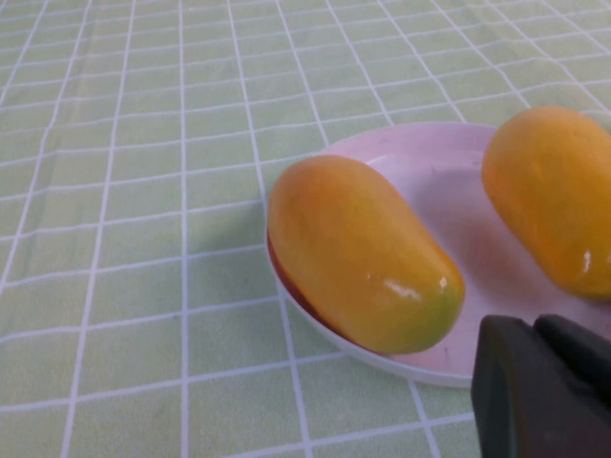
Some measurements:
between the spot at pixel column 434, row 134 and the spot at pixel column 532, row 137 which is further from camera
The spot at pixel column 434, row 134.
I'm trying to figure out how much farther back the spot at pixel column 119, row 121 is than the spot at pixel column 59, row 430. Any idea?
181 millimeters.
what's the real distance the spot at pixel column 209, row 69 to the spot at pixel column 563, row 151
302 millimeters.
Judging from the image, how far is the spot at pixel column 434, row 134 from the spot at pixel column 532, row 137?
87 millimeters.
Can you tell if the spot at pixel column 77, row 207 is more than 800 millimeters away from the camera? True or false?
False.
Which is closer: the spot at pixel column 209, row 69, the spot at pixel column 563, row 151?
The spot at pixel column 563, row 151.
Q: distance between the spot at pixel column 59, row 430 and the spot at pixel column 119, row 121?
246 millimeters.
